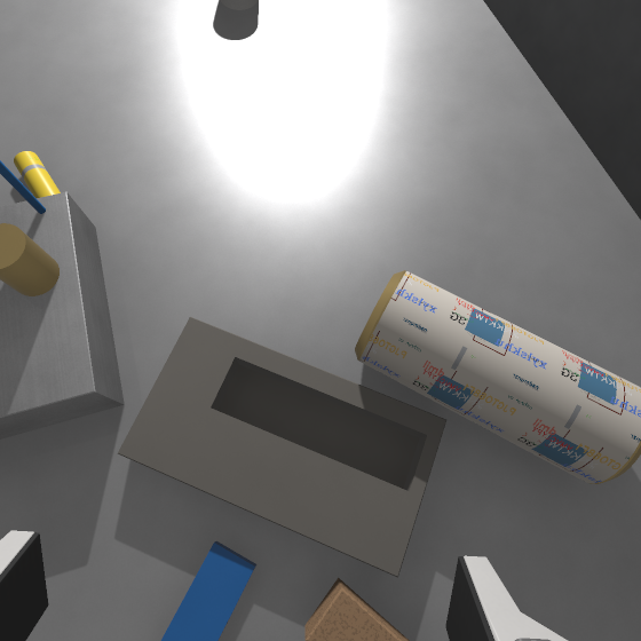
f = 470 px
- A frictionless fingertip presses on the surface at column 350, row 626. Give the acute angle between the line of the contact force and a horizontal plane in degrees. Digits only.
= 90
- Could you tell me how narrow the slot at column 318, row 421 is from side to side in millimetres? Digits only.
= 29
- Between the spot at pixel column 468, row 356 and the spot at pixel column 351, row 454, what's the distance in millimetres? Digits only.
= 81
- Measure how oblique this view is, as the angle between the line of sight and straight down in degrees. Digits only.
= 19
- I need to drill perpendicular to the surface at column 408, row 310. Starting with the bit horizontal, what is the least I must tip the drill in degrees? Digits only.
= 85
